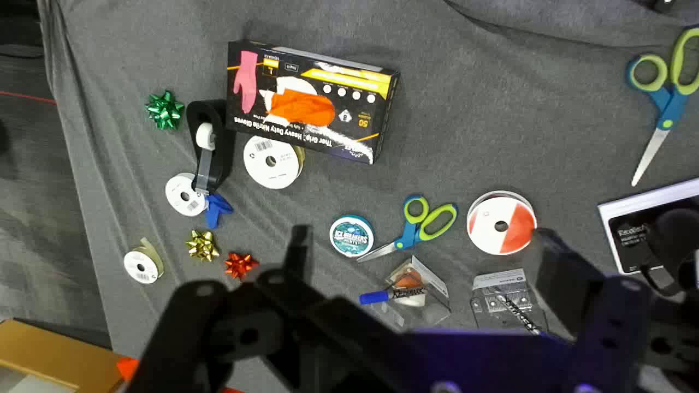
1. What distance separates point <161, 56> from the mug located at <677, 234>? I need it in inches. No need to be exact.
33
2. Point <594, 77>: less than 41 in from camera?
Yes.
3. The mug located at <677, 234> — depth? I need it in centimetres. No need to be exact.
51
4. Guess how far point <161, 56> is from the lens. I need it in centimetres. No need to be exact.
71
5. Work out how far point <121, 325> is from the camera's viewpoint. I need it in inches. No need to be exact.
42
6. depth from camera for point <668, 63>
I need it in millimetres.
508
